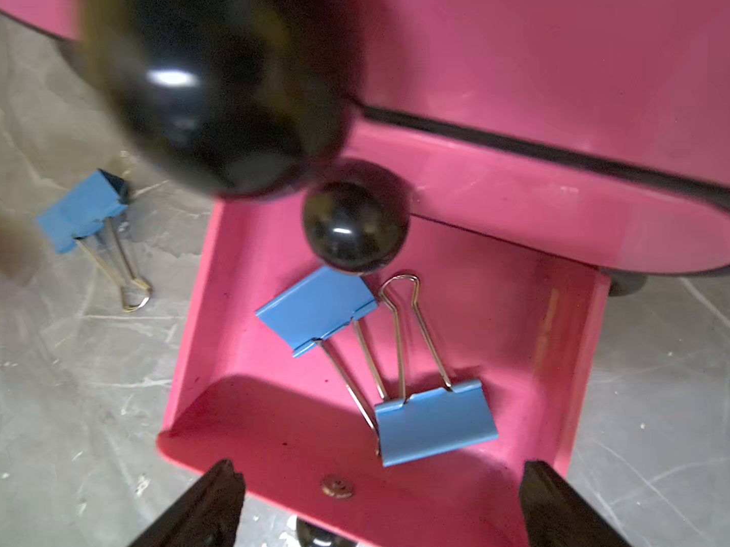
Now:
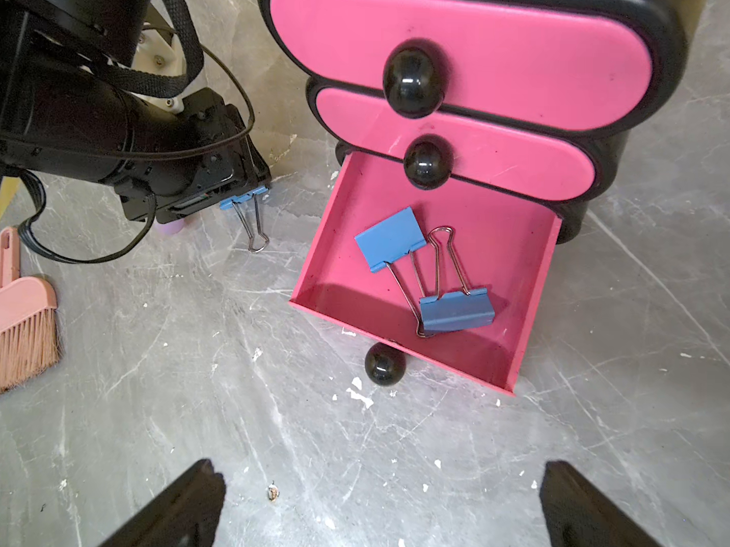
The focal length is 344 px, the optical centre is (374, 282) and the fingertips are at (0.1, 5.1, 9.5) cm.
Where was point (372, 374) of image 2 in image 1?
out of view
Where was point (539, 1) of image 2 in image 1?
out of view
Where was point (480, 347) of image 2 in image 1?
[474, 471]
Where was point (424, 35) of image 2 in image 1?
out of view
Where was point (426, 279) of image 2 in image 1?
[384, 364]
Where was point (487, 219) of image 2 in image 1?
[474, 259]
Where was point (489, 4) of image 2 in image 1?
out of view
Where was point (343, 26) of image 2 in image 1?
out of view
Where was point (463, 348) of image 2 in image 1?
[449, 474]
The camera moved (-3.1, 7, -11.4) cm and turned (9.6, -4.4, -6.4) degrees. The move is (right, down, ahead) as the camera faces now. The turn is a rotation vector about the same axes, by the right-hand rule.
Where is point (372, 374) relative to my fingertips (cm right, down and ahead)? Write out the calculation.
In image 1: out of view, so can't triangulate
Depth ≈ 24.8 cm
Right of the camera ≈ -0.1 cm
Down from the camera ≈ 6.2 cm
From the fingertips = (right, down, depth) − fingertips = (-0.1, 6.2, 24.8) − (0.1, 5.1, 9.5) = (-0.2, 1.1, 15.3) cm
Between the fingers? no
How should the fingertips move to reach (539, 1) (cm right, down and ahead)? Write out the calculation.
In image 1: out of view, so can't triangulate
Depth ≈ 12.0 cm
Right of the camera ≈ 5.7 cm
Down from the camera ≈ -9.2 cm
From the fingertips = (right, down, depth) − fingertips = (5.7, -9.2, 12.0) − (0.1, 5.1, 9.5) = (5.6, -14.3, 2.5) cm
Between the fingers? no
